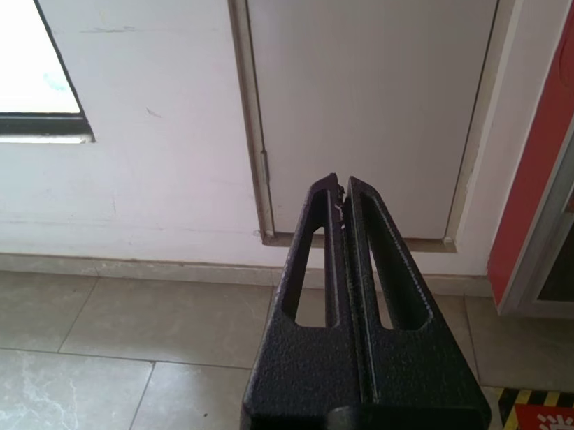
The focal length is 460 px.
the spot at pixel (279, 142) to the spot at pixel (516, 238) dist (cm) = 62
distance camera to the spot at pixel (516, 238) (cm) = 107
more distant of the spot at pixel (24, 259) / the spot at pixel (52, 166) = spot at pixel (24, 259)
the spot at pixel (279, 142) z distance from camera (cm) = 116
